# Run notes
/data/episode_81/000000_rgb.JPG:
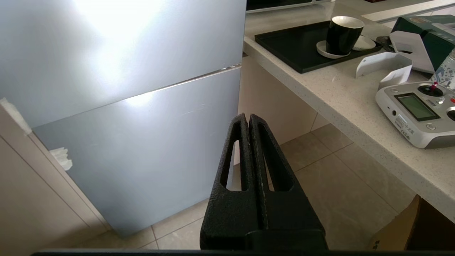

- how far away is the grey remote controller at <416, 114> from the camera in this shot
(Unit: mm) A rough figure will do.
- About 466 mm
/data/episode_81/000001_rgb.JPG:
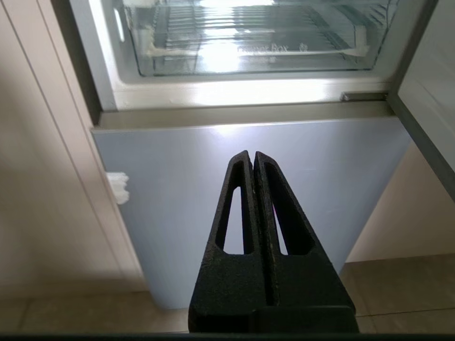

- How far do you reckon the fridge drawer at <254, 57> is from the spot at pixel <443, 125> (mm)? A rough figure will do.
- About 320 mm
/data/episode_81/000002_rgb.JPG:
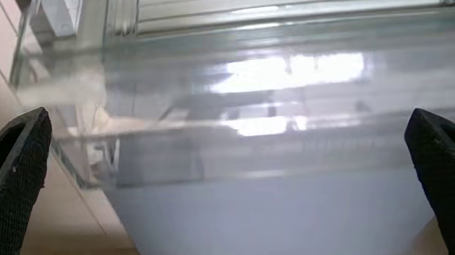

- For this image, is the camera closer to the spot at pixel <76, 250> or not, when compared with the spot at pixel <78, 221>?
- Nope
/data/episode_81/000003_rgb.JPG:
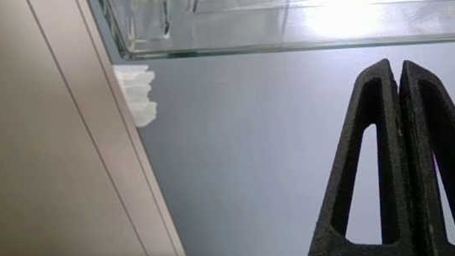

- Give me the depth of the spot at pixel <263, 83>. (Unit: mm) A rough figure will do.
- About 606 mm
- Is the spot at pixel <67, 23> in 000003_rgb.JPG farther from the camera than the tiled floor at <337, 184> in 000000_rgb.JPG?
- Nope
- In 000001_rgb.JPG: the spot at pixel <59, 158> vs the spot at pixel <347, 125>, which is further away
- The spot at pixel <59, 158>
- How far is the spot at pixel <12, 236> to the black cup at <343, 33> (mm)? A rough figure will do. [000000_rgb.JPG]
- About 1338 mm
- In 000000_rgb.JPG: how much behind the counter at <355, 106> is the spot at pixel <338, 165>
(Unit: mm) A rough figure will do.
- About 917 mm
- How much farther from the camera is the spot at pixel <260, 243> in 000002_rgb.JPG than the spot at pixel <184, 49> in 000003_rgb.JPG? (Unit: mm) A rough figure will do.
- 616 mm
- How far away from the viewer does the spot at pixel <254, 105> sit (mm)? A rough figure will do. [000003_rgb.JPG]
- About 631 mm
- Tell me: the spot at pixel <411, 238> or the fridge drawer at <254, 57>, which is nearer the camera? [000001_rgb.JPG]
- The fridge drawer at <254, 57>
